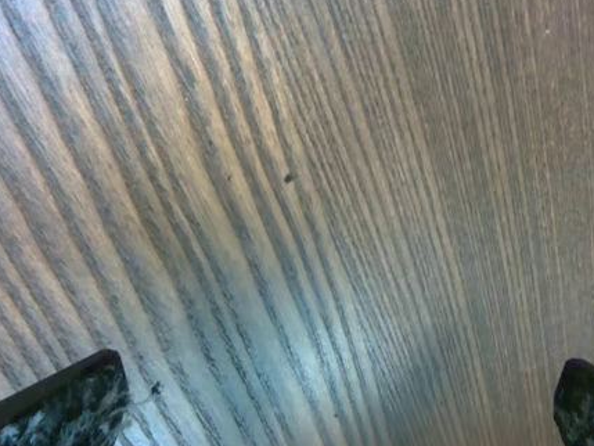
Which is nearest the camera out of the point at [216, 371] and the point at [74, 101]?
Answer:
point at [74, 101]
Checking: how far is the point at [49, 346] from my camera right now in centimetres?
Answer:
11.9
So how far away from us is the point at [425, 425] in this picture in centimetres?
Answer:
15.7
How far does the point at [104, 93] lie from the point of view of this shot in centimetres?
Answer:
9.9
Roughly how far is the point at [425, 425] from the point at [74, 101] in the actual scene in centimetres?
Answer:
14.7
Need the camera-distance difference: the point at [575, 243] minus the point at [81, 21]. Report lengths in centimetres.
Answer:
4.4
